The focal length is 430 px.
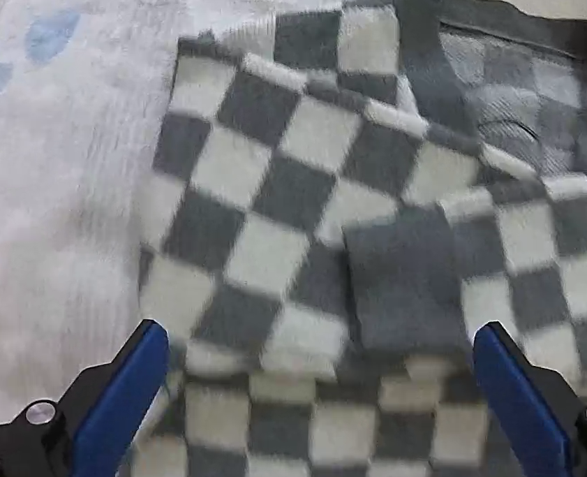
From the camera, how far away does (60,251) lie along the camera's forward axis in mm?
313

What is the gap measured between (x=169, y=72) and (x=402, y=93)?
0.187 metres

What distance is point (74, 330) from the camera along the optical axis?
1.009 ft

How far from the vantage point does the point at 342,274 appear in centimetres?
29.1

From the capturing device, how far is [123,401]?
9.1 centimetres

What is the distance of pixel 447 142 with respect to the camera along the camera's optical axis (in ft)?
0.957

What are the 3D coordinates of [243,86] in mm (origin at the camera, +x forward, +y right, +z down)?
(296, -38, -110)

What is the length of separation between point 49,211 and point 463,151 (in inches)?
13.09

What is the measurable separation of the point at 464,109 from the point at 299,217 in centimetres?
15.4

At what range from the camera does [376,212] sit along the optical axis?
0.294 meters

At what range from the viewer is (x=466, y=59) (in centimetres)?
31.0

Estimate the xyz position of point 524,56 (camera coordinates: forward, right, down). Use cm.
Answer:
(30.9, 20.1, -15.7)

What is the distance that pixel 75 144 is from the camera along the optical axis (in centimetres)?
31.8

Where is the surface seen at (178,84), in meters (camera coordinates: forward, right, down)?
(0.298, -0.088, -0.114)

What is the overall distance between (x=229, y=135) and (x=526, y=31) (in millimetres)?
280

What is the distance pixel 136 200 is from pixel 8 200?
134 millimetres

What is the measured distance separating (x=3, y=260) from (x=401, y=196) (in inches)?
13.33

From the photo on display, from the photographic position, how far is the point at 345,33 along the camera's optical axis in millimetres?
306
